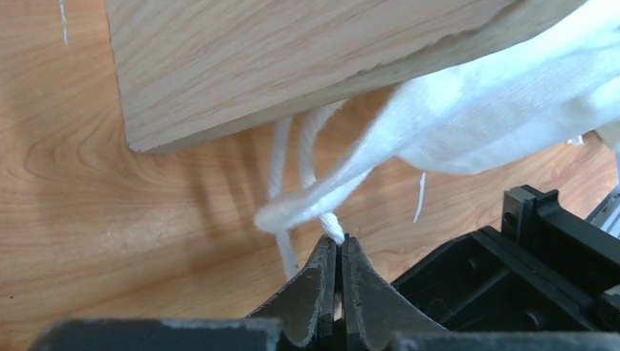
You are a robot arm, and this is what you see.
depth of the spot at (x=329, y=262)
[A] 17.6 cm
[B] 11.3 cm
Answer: [B]
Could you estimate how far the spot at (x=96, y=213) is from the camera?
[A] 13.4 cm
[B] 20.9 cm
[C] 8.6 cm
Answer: [A]
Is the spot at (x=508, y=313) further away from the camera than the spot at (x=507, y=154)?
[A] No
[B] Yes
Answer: [A]
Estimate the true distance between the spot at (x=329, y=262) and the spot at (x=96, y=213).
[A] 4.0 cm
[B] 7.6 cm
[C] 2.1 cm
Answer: [B]
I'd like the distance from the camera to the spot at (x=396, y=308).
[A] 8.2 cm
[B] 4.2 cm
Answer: [A]
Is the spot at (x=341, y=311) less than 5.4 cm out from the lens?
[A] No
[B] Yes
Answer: [A]
